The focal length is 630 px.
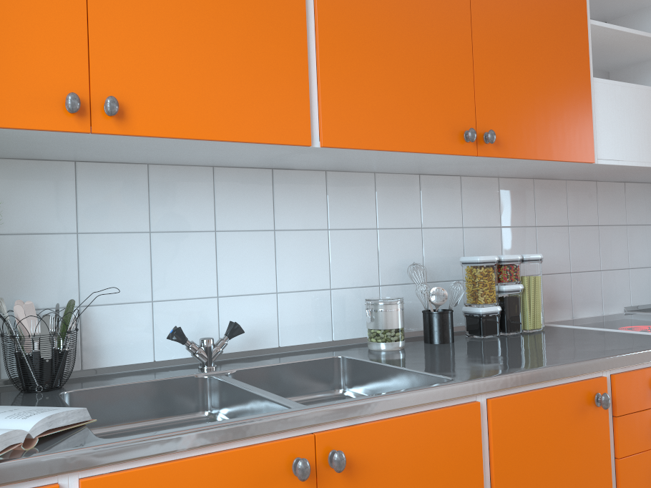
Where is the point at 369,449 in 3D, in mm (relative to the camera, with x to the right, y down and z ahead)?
(85, 396, 1224)

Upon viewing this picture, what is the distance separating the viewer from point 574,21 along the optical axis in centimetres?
207

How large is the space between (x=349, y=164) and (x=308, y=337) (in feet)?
1.76

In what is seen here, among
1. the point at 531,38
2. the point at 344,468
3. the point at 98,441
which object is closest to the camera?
the point at 98,441

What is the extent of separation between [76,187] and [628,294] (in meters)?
2.26

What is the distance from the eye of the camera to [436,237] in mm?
2205

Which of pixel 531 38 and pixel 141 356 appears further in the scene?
pixel 531 38

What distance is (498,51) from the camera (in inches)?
74.3

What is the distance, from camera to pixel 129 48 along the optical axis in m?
1.33

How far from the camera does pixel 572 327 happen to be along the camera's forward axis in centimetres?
225

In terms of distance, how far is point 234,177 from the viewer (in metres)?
1.83

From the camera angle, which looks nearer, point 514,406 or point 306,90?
point 514,406

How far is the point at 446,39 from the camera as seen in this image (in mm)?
1786

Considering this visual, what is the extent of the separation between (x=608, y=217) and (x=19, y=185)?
225 cm

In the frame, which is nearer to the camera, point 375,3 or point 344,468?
point 344,468

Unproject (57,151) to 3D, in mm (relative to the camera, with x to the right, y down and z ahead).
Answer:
(-626, -216, 1463)

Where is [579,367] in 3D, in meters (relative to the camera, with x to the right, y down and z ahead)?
(0.61, 0.30, 1.54)

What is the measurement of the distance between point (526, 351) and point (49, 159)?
1.34m

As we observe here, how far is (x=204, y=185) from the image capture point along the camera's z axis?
5.83 feet

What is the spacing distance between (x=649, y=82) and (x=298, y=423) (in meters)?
2.20

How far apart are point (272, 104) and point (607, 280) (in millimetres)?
1811

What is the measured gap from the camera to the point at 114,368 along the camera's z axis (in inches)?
64.1

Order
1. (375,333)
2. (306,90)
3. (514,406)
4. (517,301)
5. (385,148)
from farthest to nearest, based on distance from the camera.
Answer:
(517,301), (375,333), (385,148), (306,90), (514,406)
